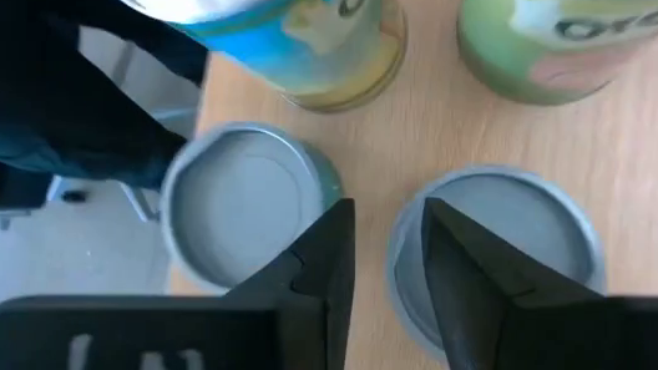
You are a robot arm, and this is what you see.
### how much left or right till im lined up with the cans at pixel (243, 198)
Left by 50 mm.

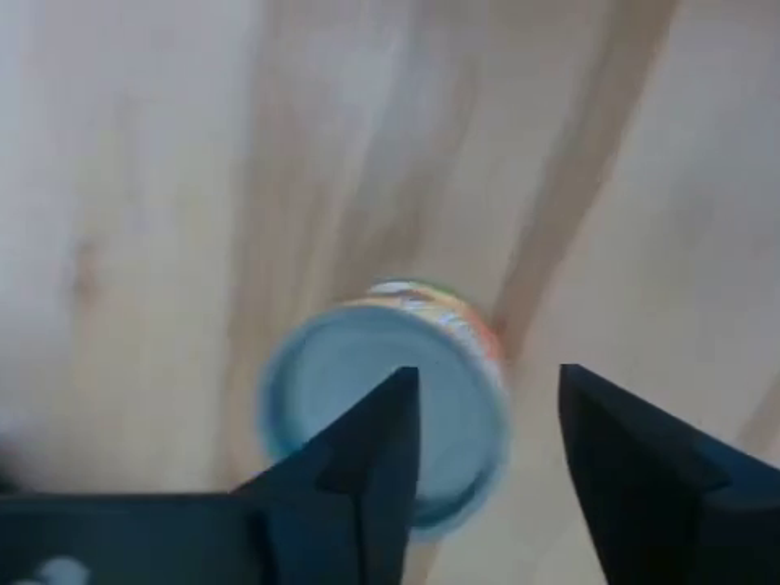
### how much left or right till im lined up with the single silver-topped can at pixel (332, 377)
Left by 45 mm.

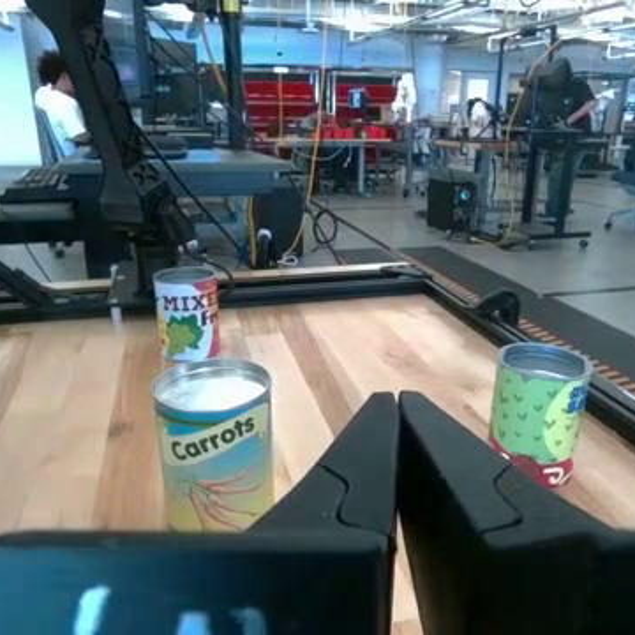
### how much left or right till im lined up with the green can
Right by 125 mm.

